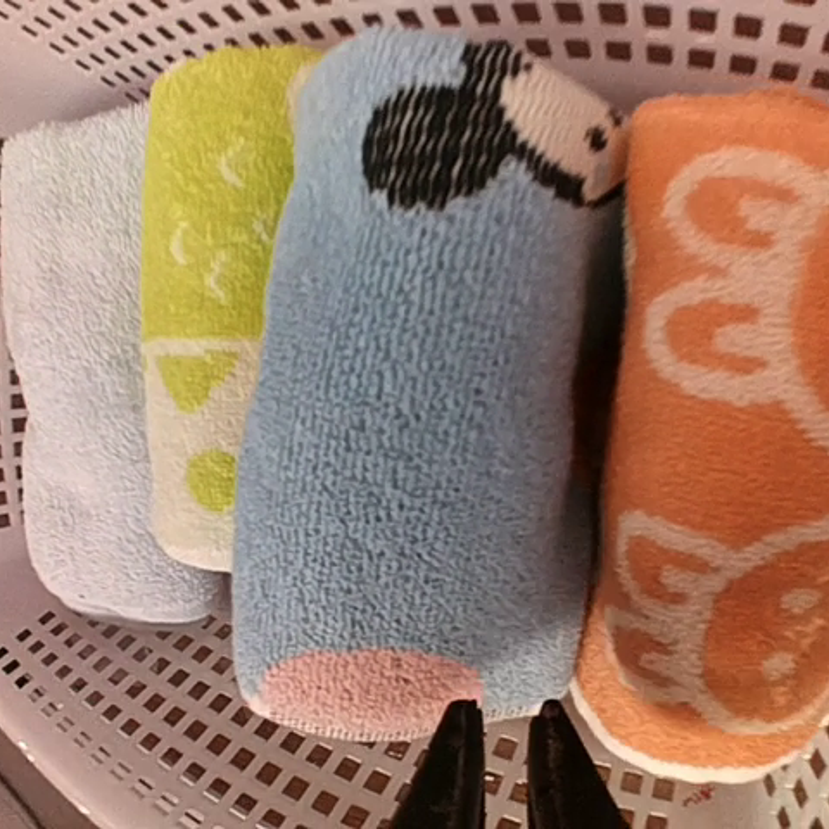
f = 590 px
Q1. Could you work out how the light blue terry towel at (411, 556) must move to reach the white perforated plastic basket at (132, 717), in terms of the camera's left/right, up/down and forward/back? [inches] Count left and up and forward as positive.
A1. [+4.4, -3.2, +2.4]

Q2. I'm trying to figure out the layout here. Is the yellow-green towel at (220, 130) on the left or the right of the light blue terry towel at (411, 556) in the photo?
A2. left

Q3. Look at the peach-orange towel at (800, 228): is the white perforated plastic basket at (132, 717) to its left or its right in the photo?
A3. left

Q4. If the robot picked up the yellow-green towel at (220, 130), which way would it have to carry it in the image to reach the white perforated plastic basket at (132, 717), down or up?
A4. down

